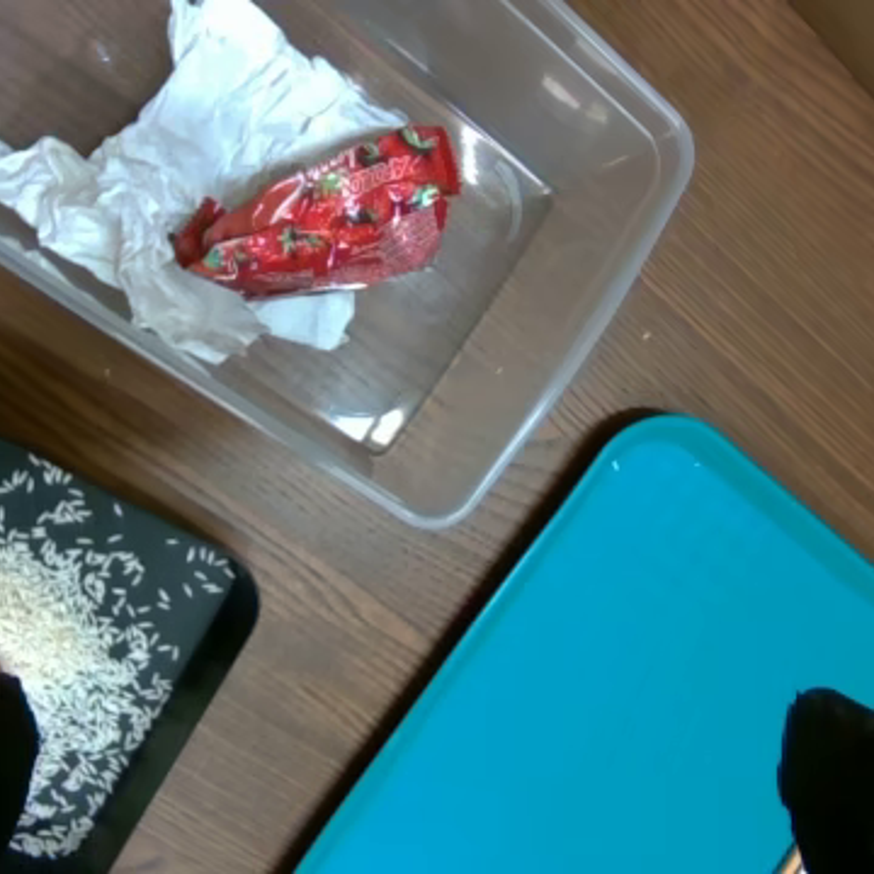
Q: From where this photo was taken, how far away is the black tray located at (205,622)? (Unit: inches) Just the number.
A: 14.5
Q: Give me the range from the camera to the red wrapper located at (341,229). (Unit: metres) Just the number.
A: 0.308
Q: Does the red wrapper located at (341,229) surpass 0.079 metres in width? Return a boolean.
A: False
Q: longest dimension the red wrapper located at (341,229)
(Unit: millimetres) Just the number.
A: 112
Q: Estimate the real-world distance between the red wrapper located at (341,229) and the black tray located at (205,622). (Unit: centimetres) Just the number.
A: 19.1
